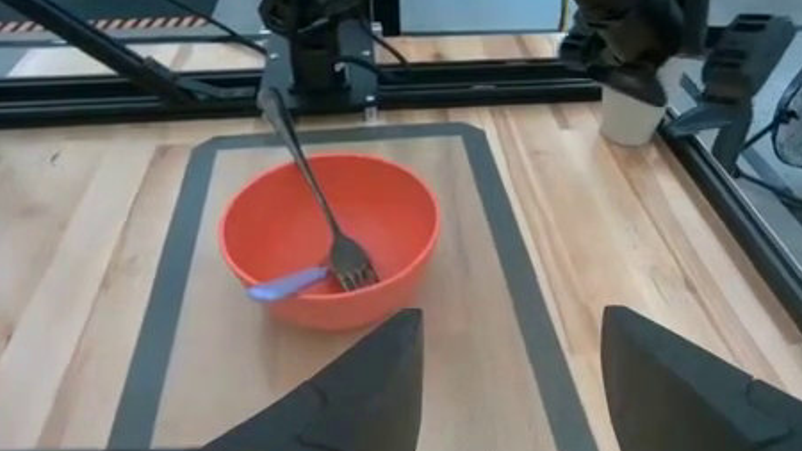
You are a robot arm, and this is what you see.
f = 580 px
lateral correction for the metal fork	left
fingertip distance (the bowl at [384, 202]) (inches)	14.3
end effector approach offset of the metal fork (inches)	11.4
